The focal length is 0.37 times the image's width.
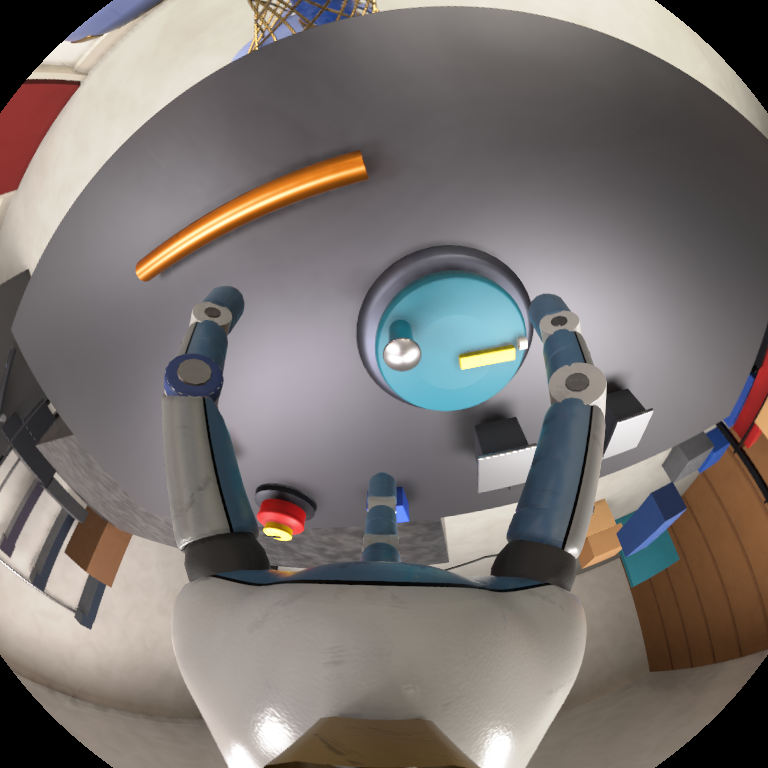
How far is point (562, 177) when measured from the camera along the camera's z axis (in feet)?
0.58

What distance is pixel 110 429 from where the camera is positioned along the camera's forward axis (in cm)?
40.7

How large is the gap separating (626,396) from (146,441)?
33.01 inches

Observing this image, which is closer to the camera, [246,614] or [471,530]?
[246,614]

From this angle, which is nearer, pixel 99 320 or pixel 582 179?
pixel 582 179

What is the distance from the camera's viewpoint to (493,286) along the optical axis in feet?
0.72

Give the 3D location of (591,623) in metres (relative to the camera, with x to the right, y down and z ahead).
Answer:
(4.864, 5.614, 3.608)

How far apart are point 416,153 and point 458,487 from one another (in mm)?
465

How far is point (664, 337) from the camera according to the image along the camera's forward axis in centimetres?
26.4

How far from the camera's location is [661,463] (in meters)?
1.97

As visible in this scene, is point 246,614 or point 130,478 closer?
point 246,614

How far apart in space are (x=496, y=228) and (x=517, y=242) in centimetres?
2.5

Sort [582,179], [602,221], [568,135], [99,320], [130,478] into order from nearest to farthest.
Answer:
[568,135] < [582,179] < [602,221] < [99,320] < [130,478]

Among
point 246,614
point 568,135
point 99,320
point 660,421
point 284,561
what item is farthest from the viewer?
point 284,561

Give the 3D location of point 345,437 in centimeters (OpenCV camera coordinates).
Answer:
(-5.2, 7.2, 37.6)

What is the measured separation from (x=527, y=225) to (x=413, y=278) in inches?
4.87

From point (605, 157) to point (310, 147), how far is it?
0.29 m

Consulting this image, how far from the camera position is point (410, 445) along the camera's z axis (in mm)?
383

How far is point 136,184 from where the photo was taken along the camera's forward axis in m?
0.17

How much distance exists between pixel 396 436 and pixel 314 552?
21.66 inches

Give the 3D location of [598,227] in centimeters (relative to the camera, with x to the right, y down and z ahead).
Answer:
(22.1, -16.1, 20.1)

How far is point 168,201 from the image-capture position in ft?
0.62

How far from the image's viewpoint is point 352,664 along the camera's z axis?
0.057 ft
